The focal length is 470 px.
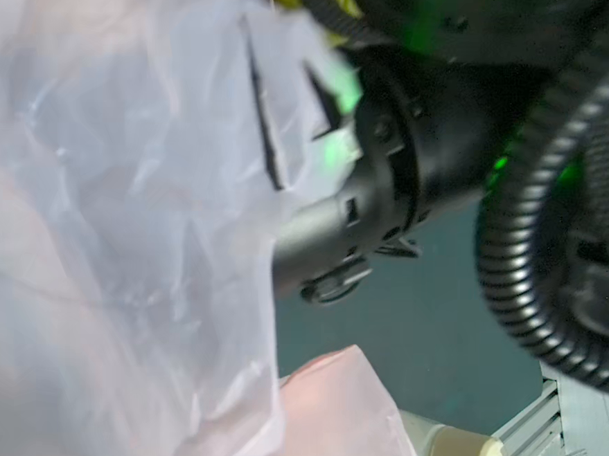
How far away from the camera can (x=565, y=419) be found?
710 millimetres

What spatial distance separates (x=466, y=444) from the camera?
1.127 feet

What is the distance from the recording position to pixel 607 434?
687 mm

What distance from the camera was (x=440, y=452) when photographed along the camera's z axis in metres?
0.34

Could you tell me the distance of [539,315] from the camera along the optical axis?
0.436 ft

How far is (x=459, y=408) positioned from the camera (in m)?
0.53

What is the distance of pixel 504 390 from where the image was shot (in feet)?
2.00
